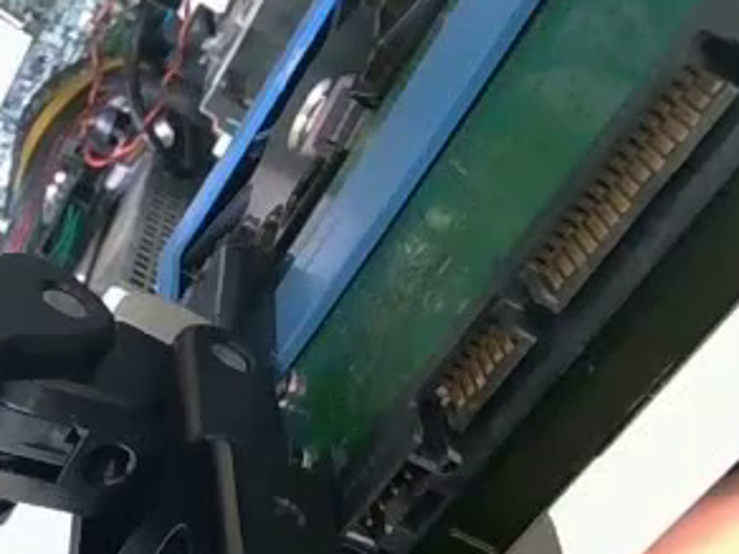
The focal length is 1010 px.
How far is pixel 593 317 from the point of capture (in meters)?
0.10

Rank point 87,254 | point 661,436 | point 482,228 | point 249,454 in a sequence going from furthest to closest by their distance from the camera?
point 661,436 > point 87,254 > point 482,228 > point 249,454

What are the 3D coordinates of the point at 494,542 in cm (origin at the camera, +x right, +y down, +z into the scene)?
(1.4, 3.0, 11.1)

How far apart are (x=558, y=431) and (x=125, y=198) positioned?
0.32 metres

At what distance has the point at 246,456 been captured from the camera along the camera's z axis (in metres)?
0.09

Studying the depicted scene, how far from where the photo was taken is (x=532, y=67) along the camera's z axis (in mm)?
122

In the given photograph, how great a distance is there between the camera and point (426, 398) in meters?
0.11

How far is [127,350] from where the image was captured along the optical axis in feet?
0.35

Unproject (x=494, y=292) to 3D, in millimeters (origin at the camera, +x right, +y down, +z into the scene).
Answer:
(13, 2, 109)

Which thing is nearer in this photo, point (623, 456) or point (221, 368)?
point (221, 368)

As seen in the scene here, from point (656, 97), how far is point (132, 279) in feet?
0.79

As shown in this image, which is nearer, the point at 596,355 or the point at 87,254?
the point at 596,355

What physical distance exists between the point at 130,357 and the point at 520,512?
4.6cm

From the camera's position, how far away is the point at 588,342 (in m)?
0.10

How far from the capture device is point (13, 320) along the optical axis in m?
0.10

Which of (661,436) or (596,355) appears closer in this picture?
(596,355)

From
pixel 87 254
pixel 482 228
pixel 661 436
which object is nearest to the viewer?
pixel 482 228

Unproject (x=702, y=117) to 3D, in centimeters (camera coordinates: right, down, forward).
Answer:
(3.0, -1.4, 9.6)

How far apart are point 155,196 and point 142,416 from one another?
28.6 cm

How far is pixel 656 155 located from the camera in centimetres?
9.9

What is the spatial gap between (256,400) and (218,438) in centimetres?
1.2

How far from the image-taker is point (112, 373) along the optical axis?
0.340 feet
